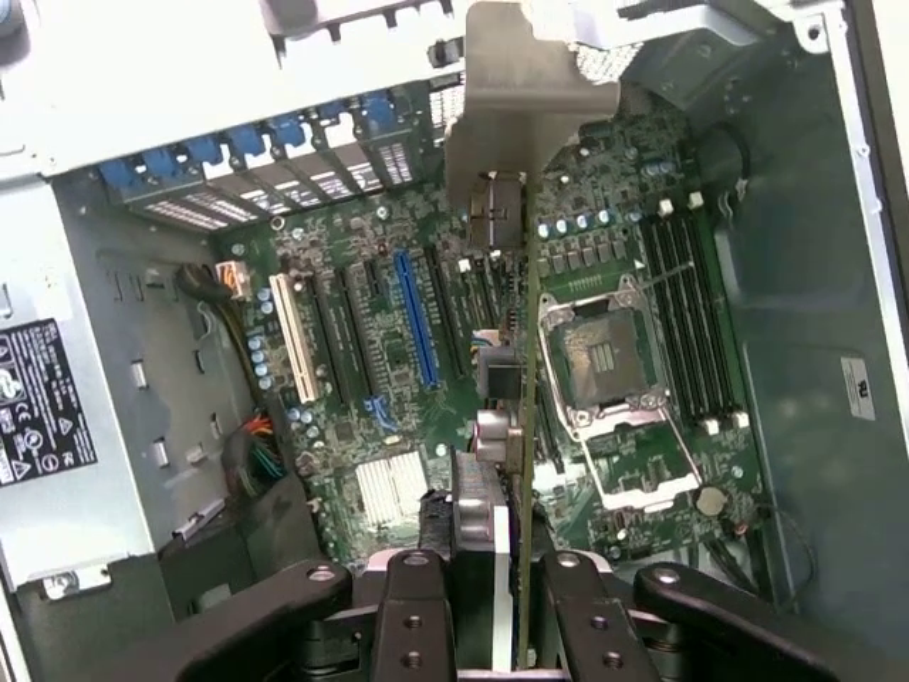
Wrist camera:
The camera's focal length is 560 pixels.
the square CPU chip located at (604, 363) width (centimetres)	5
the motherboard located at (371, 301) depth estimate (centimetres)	38
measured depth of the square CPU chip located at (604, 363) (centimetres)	38
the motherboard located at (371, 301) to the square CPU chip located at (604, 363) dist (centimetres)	16
